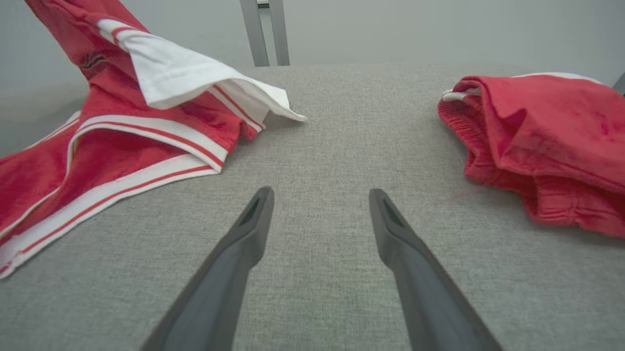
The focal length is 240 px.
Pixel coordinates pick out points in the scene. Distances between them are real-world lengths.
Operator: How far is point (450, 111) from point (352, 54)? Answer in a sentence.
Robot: They're about 48.3 cm apart.
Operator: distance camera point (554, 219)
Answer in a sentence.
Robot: That's 12.9 cm.
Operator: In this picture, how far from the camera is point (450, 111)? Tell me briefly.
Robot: 19.8 cm.
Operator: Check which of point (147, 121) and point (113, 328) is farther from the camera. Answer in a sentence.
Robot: My answer is point (147, 121).
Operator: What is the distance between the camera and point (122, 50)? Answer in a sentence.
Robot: That's 16.8 cm.
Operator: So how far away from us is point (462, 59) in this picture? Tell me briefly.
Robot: 60.4 cm.
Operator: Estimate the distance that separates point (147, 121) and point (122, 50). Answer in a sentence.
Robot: I get 5.2 cm.
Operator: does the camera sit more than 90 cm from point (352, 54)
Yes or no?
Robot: No
